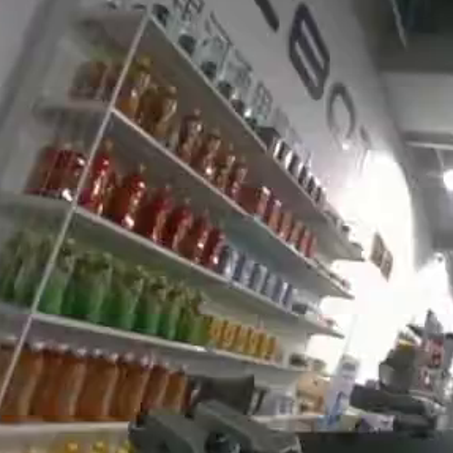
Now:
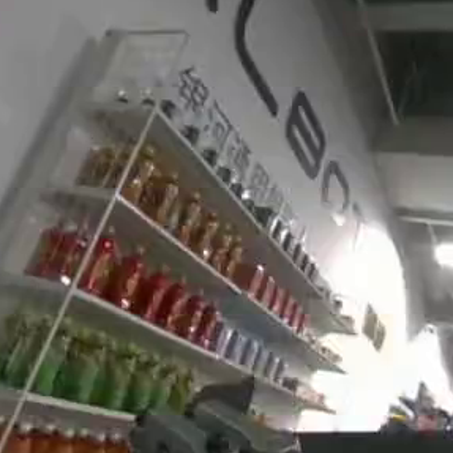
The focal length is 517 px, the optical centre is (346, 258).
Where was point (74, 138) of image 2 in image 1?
[64, 48]
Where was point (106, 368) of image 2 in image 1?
[114, 289]
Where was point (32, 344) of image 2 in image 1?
[37, 265]
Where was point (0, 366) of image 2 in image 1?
[7, 287]
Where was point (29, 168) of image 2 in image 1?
[18, 81]
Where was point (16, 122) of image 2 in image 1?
[0, 30]
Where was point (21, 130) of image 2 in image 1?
[6, 39]
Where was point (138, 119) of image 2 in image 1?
[129, 24]
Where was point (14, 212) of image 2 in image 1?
[7, 128]
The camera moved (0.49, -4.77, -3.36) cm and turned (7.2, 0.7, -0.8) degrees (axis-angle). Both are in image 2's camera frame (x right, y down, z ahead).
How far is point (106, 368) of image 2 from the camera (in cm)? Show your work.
In image 1: (114, 289)
Lens distortion: small
Corrected for the turn = (114, 289) rotated by (-7.2, -0.7, 0.8) degrees = (102, 352)
Parallax in y = 352 − 368 = -16 px
Pixels from centre = 352 − 258 = 94 px
Depth = (focal length × move down − pixels from centre × move ahead) ÷ parallax = (517 × (-4.77) − 94 × (-3.36)) ÷ (-16) = (-2466.09 − (-315.84)) ÷ (-16) = -2150.25 ÷ (-16) = 134.4 cm
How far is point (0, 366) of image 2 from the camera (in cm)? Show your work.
In image 1: (7, 287)
Lens distortion: too large to triangulate
Estimated depth ≈ 117.1 cm
